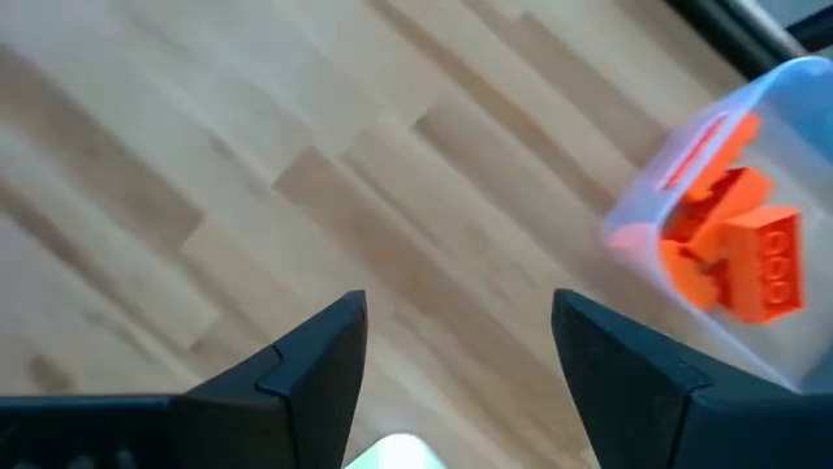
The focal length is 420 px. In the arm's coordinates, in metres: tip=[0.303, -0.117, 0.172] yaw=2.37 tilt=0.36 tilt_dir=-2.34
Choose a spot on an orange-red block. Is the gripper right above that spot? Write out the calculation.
Orange-red block: pixel (759, 232)
Going straight down, the gripper lands at: (439, 262)
Offset right in the picture ≈ 0.183 m
Offset up in the picture ≈ 0.022 m
Picture right, in the arm's axes = (cos(yaw), sin(yaw)) = (cos(2.37), sin(2.37)) = (-0.717, 0.697)
Picture up, in the arm's axes = (-sin(yaw), cos(yaw)) = (-0.697, -0.717)
Move = offset right × picture right + offset up × picture up = 0.183 × (-0.717, 0.697) + 0.022 × (-0.697, -0.717) = (-0.147, 0.112) m
Target = tip + move = (0.303, -0.117) + (-0.147, 0.112) = (0.156, -0.005) m
Distance to move = √((-0.147)² + 0.112²) = 0.185 m
Lined up (within 0.02 m)? 0.185 ≥ 0.02, so no
